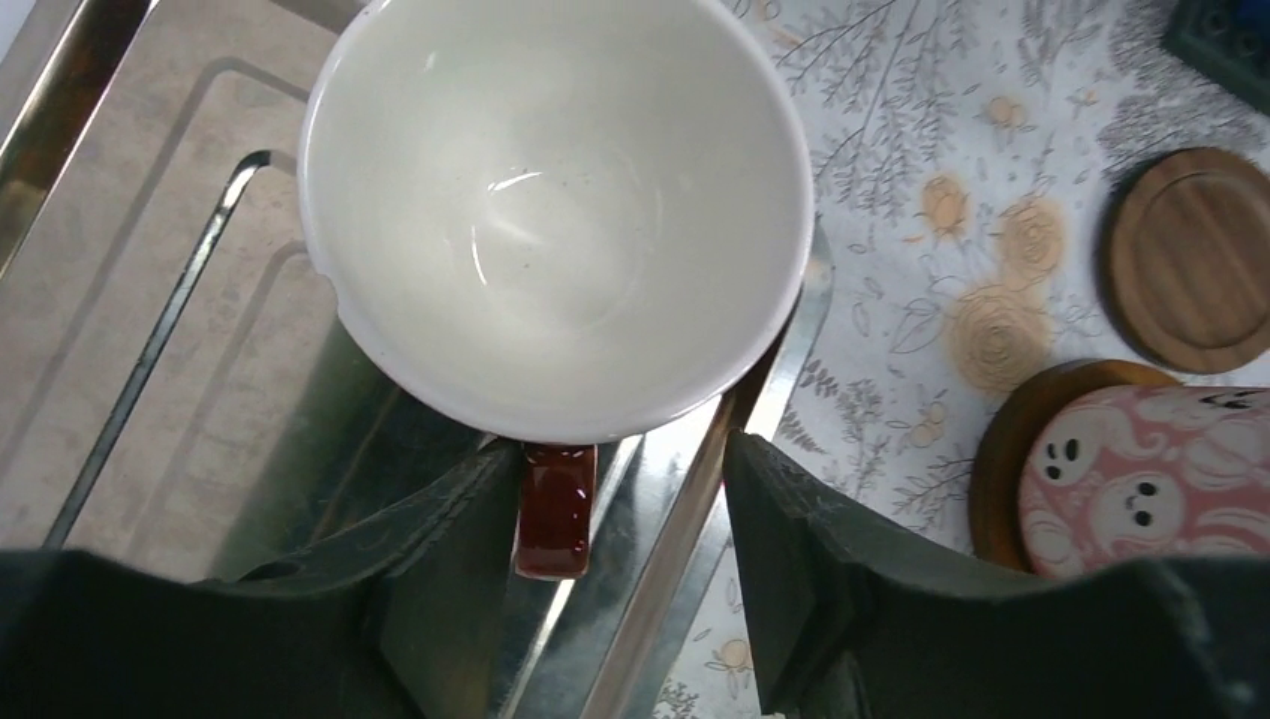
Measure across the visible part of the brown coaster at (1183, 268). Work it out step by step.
True span ≈ 8.6 cm
Edge pixels: (1185, 150), (1185, 370)
Span in pixels = 370 - 150 = 220 px
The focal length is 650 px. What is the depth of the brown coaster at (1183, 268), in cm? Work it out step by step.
Depth = focal length × true span / span in pixels = 650 × 8.6 / 220 = 25.4 cm
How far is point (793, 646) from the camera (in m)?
0.084
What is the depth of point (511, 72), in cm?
15.6
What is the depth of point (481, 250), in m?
0.167
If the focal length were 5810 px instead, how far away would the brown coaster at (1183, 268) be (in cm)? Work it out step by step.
Depth = focal length × true span / span in pixels = 5810 × 8.6 / 220 = 227.1 cm
